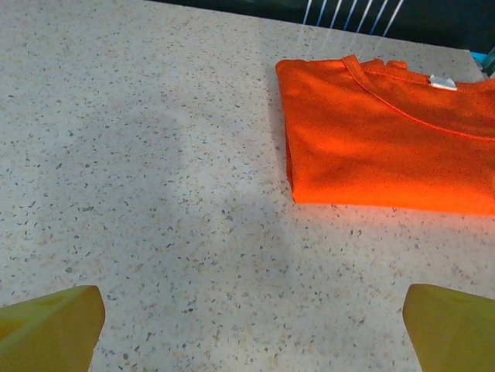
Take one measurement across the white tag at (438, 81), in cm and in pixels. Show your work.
Physical size ≈ 2.6 cm
Edge pixels: (429, 80), (455, 85)
Apparent size = sqrt((455 - 429)^2 + (85 - 80)^2) = 26 px
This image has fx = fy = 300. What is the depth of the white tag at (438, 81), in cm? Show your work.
Distance from the camera = focal length * physical size / apparent size = 300 * 2.6 / 26 = 30.0 cm
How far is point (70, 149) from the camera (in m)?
0.239
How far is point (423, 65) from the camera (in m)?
0.364
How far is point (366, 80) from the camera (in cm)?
27.1
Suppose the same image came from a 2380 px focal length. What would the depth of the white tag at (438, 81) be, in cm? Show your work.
Distance from the camera = focal length * physical size / apparent size = 2380 * 2.6 / 26 = 238.0 cm
